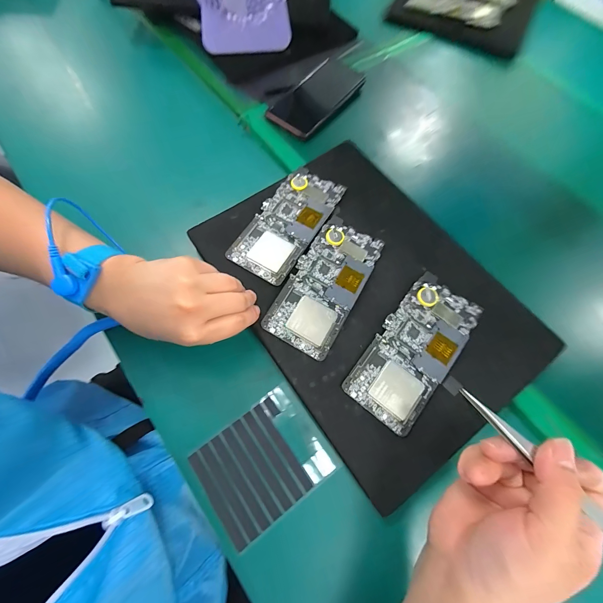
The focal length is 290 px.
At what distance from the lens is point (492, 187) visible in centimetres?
64.0

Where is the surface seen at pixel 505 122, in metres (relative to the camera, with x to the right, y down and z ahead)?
(0.388, -0.340, 0.550)

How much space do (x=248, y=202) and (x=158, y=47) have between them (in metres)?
0.375

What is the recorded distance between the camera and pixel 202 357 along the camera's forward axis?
31.8 centimetres

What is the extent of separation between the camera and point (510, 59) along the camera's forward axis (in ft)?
1.602

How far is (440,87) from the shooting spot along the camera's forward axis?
51.3cm

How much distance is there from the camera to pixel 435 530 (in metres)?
0.204

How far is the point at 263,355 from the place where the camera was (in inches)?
12.36

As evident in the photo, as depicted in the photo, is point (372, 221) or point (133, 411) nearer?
point (372, 221)

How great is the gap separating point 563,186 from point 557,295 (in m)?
0.243

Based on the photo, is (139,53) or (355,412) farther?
(139,53)

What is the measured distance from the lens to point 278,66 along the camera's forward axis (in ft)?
1.520

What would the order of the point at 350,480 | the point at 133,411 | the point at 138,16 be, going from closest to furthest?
the point at 350,480
the point at 133,411
the point at 138,16

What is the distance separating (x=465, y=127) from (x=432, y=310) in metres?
0.474

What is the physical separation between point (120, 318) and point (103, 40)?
0.568m

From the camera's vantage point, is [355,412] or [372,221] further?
[372,221]

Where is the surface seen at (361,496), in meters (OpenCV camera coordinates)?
(0.054, 0.176, 0.260)

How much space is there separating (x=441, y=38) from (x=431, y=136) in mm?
146

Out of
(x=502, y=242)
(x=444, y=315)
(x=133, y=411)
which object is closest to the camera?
(x=444, y=315)

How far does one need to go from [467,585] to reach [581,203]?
73.5cm

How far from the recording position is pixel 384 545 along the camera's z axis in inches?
9.60

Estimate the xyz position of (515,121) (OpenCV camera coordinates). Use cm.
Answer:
(40.4, -34.0, 54.6)

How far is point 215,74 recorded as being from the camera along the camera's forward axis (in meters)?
0.461
